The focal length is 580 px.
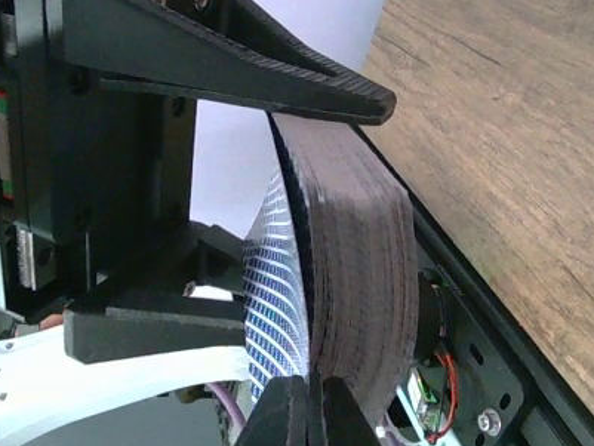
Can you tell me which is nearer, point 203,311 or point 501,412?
point 203,311

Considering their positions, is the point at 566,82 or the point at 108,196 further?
the point at 566,82

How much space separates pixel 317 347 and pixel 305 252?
0.053ft

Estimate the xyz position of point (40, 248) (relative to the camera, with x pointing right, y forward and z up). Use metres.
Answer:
(-0.075, 0.168, -0.007)

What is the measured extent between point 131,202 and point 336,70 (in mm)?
78

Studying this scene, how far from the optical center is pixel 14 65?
5.49 inches

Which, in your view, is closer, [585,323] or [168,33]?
[168,33]

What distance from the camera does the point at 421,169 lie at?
17.91 inches

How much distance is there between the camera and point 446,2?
437 millimetres

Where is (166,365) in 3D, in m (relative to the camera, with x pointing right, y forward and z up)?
(-0.077, 0.343, -0.084)

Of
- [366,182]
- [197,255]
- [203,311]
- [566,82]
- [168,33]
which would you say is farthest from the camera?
[566,82]

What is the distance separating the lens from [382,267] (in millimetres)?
100

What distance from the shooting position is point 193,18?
0.156m

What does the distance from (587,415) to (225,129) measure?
451 mm

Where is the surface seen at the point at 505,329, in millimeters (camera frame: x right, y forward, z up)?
(127, 354, -65)

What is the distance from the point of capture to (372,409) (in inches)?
4.29

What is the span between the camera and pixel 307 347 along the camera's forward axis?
0.313 ft

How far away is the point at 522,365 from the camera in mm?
341

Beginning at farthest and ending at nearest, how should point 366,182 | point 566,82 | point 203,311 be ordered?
point 566,82 > point 203,311 > point 366,182

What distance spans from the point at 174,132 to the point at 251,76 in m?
0.061

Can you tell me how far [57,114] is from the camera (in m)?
0.141

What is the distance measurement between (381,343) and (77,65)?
0.099m

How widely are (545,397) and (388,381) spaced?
258mm
